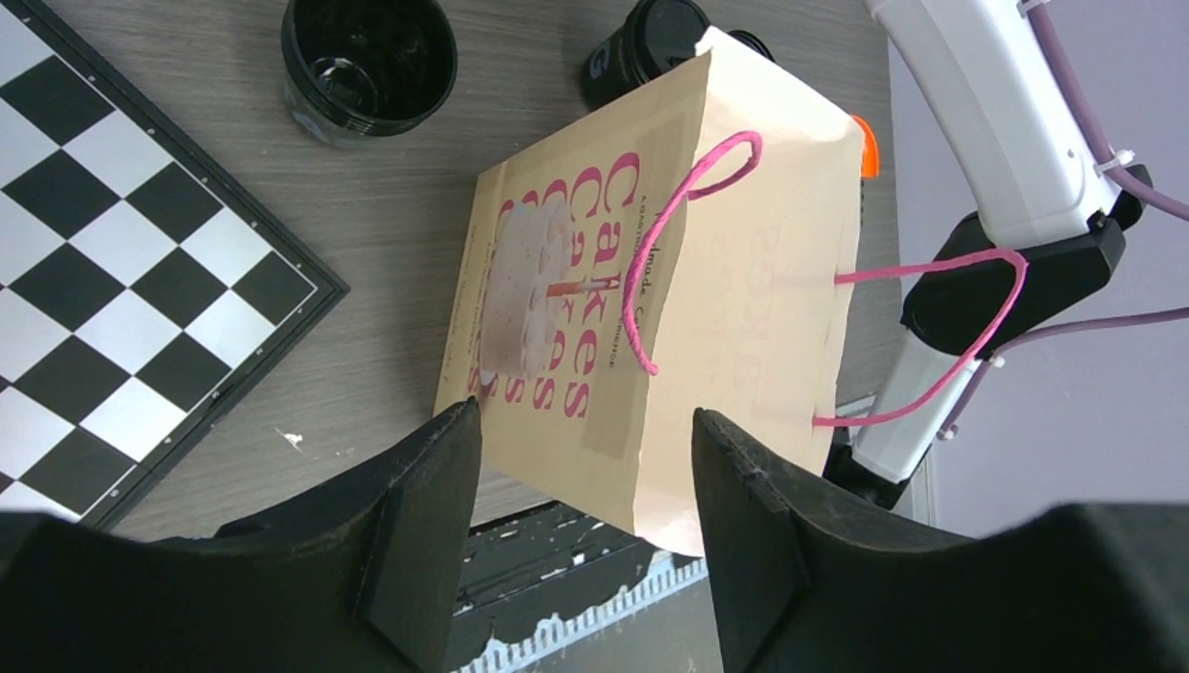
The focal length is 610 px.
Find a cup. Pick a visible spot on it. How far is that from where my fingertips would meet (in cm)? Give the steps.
Where the fingertips would meet: pixel (584, 413), depth ~ 14.9 cm
Cup: pixel (369, 52), depth ~ 39.2 cm
Forward = object depth - fingertip depth = 39.2 - 14.9 = 24.3 cm
Right of the fingertips ~ -14.4 cm
Down from the fingertips ~ -20.5 cm
Straight-line distance = sqrt(forward**2 + right**2 + down**2) = sqrt(24.3**2 + (-14.4)**2 + (-20.5)**2) = 34.9 cm
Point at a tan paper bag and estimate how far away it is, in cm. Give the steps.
Location: (741, 300)
Edges: (613, 524), (704, 38)
Apparent size = sqrt((704 - 613)**2 + (524 - 38)**2) = 494 px
Actual size ~ 21.2 cm
Depth = focal length * actual size / apparent size = 610 * 21.2 / 494 = 26.2 cm
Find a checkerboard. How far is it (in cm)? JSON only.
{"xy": [163, 288], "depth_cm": 35.1}
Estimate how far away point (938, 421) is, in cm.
50.6
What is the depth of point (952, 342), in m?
0.410
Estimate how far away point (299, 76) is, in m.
0.312
